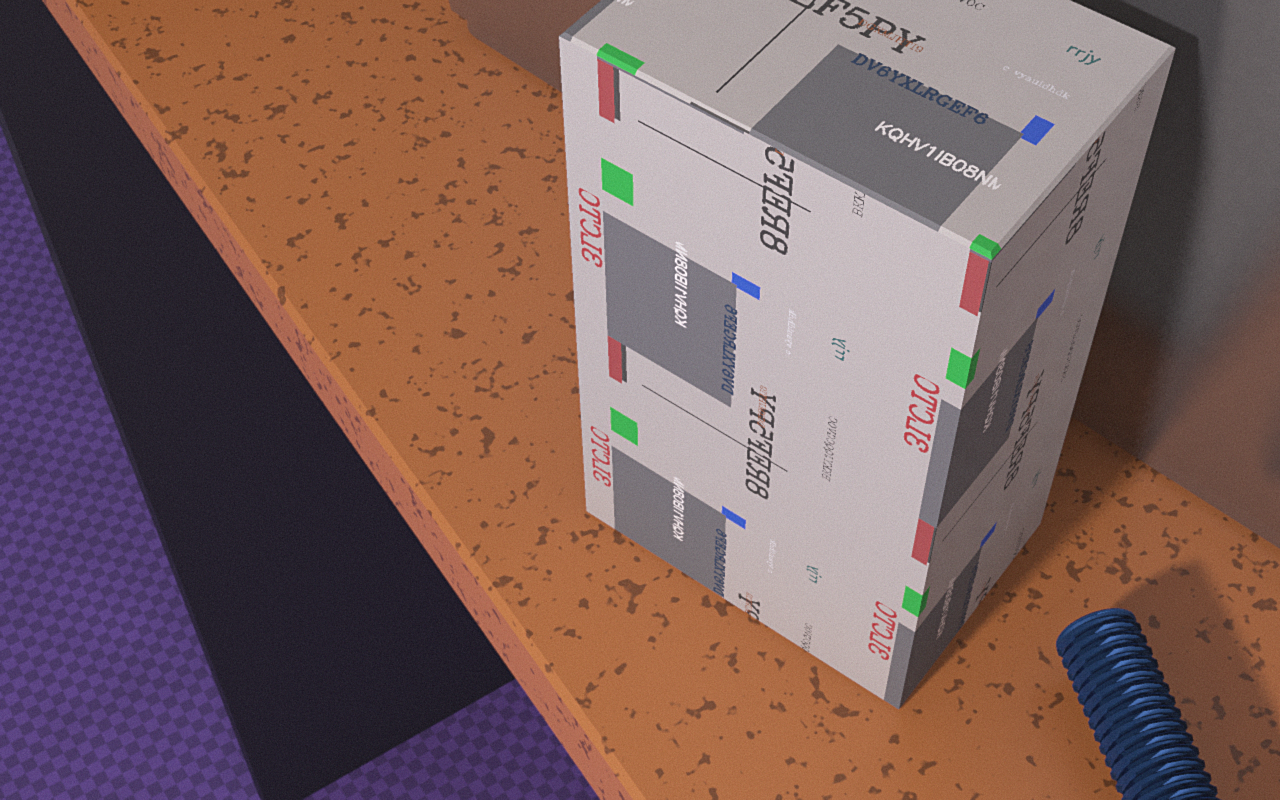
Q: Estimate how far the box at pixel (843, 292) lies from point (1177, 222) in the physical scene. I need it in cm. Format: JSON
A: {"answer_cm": 9.4}
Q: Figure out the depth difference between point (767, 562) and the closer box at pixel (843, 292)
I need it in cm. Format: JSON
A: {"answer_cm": 8.5}
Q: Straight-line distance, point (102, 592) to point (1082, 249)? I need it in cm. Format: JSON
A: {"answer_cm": 122.8}
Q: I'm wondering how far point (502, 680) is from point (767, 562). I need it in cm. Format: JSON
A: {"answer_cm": 100.0}
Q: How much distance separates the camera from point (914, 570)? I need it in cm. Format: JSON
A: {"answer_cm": 39.0}
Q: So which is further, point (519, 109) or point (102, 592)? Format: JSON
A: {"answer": "point (102, 592)"}
